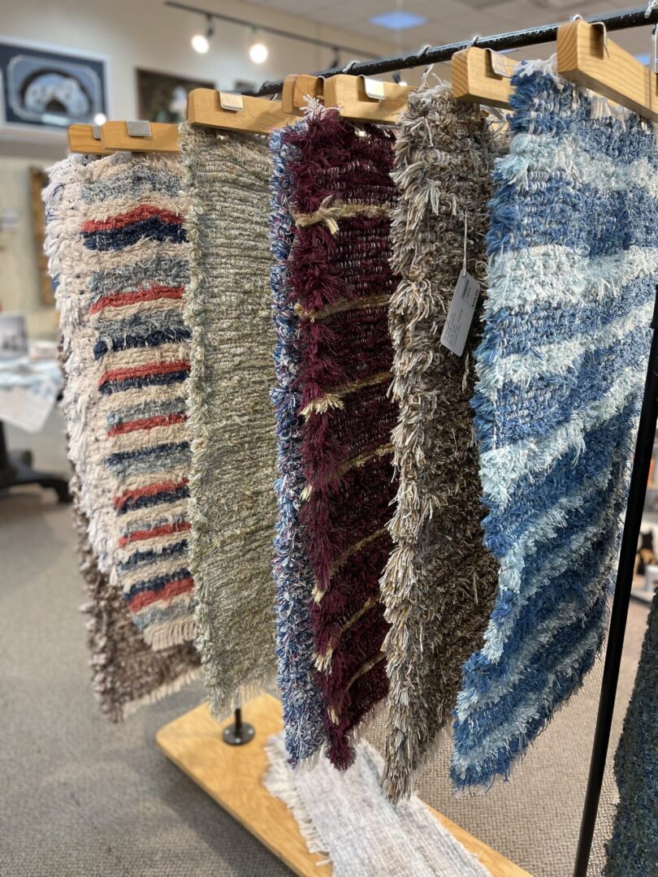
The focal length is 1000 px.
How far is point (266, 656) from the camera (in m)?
1.637
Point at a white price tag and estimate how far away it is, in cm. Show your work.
Position in the image: (461, 313)
Edge pixels: (452, 351), (469, 274)
Size in the image = sqrt((469 - 452)^2 + (351 - 274)^2) = 79 px
Actual size: about 9.0 cm
Distance = focal length * actual size / size in the image = 1000 * 9.0 / 79 = 113.9 cm
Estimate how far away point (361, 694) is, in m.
1.449
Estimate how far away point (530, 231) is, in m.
1.073
